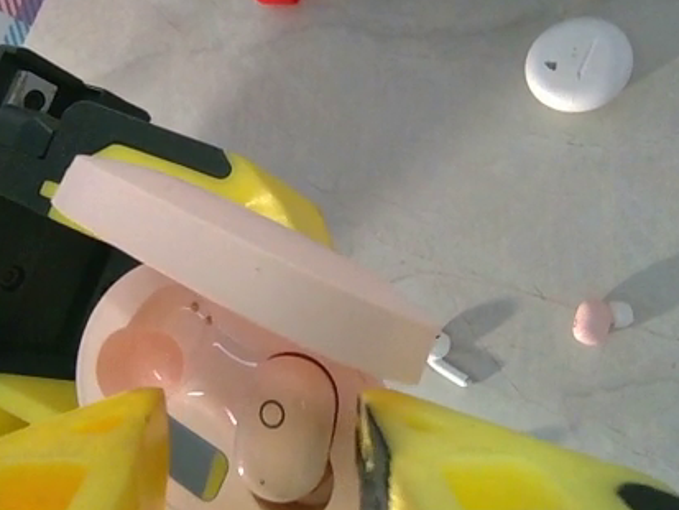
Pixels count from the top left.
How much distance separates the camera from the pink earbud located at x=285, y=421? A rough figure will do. 4 inches
